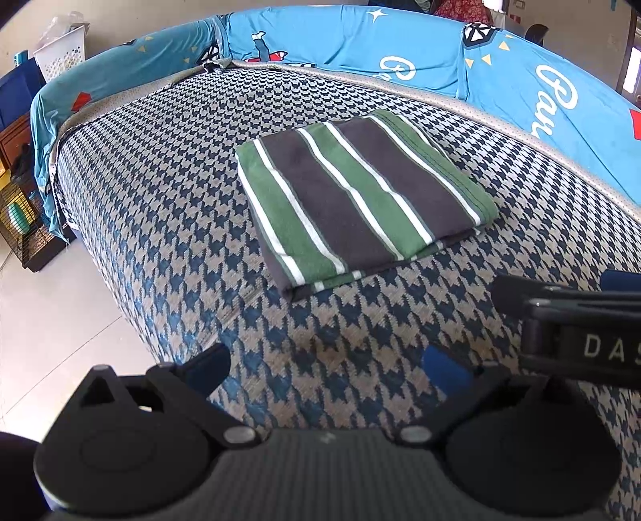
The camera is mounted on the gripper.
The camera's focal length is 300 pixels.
The distance from the houndstooth bed cover near (160, 192) to the folded striped garment near (360, 200) is 8.8 inches.
In the depth comparison of the folded striped garment near (360, 200) and the houndstooth bed cover near (160, 192), the closer one is the folded striped garment.
The distance between the camera and the surface at (422, 314) comes out to 7.8 inches.
From the viewpoint of this photo, the surface at (537, 118) is 13.9 inches away.
Between the surface at (221, 321) and the surface at (184, 228), the one that lies farther from the camera is the surface at (184, 228).
Of the two, the surface at (484, 118) and the surface at (329, 170), the one nearest the camera is the surface at (329, 170).
The surface at (144, 136) sits 15.3 inches from the camera.
